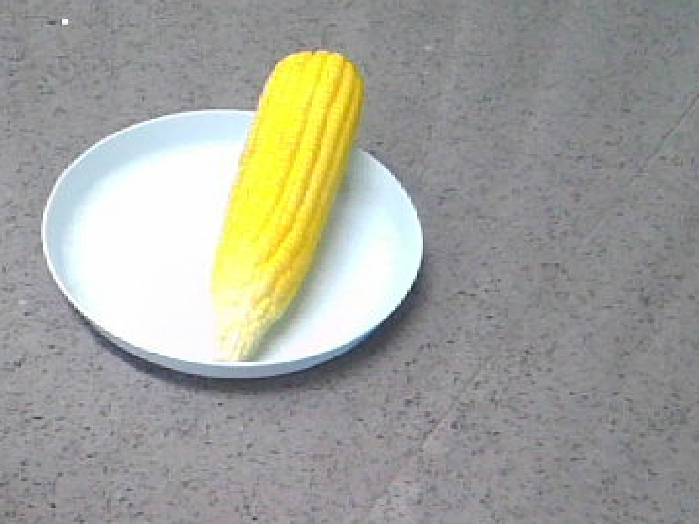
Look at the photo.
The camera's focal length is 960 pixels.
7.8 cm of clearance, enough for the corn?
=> Yes
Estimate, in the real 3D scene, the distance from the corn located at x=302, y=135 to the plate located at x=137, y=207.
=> Roughly 10 cm
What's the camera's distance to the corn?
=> Roughly 46 cm
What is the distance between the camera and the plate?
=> Roughly 50 cm
